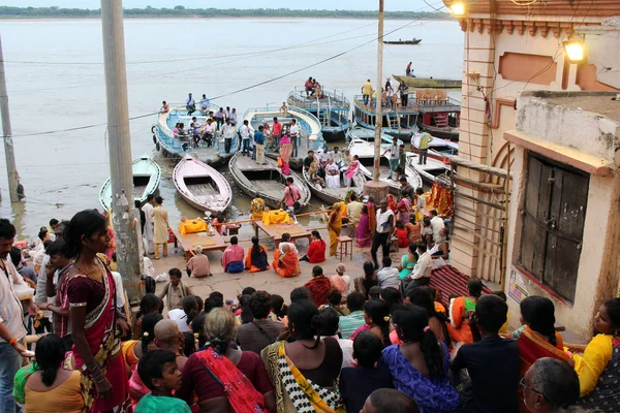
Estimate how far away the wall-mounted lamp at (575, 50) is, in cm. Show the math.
Edge pixels: (573, 38), (573, 62)
Physical size ≈ 30.5 cm
Apparent size = 62 − 38 = 24 px
Focal length ≈ 630 px
Distance = focal length × physical size / apparent size = 630 × 30.5 / 24 = 800.6 cm
